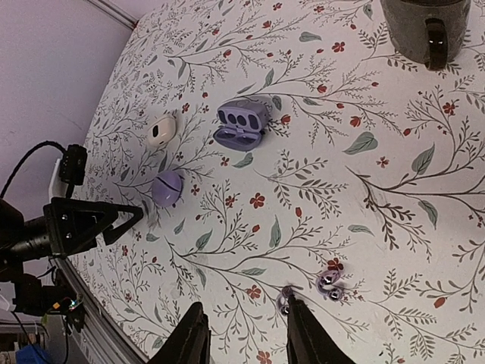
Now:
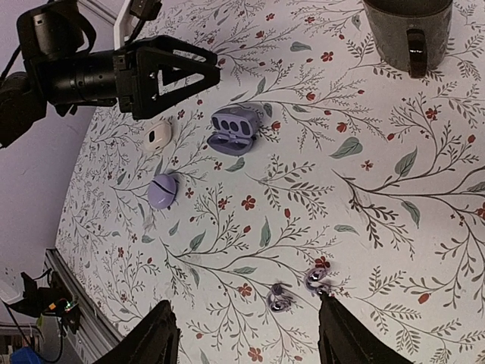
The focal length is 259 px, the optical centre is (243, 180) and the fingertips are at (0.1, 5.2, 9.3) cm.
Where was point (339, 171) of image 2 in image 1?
[353, 167]
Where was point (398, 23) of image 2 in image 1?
[416, 12]
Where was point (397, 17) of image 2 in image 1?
[415, 5]
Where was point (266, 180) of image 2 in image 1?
[276, 177]
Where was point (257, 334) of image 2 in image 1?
[266, 337]
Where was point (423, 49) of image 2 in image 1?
[444, 40]
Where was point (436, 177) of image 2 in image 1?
[454, 175]
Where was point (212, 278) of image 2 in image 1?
[219, 279]
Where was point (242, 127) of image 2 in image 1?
[251, 120]
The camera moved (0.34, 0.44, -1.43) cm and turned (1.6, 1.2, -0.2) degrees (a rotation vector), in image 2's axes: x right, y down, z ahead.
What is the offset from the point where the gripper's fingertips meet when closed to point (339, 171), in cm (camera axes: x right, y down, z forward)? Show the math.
Same point in image 1: (353, 167)
Lens distortion: small
With the camera's turn undone = (353, 167) rotated by (-1.6, -1.2, 0.2) degrees = (347, 175)
Shift in x = 347 - 339 = 8 px, too small to triangulate
Depth by eye ≈ 24.2 cm
Right of the camera ≈ 9.4 cm
Down from the camera ≈ -0.9 cm
From the fingertips = (right, down, depth) - fingertips = (9.4, -0.9, 24.2) - (0.1, 5.2, 9.3) = (9.3, -6.1, 14.9) cm
Between the fingers? no
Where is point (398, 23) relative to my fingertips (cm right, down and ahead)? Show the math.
Same point in image 1: (416, 12)
Lens distortion: too large to triangulate
Depth by eye ≈ 16.0 cm
Right of the camera ≈ 12.8 cm
Down from the camera ≈ -13.0 cm
From the fingertips = (right, down, depth) - fingertips = (12.8, -13.0, 16.0) - (0.1, 5.2, 9.3) = (12.7, -18.2, 6.7) cm
Between the fingers? no
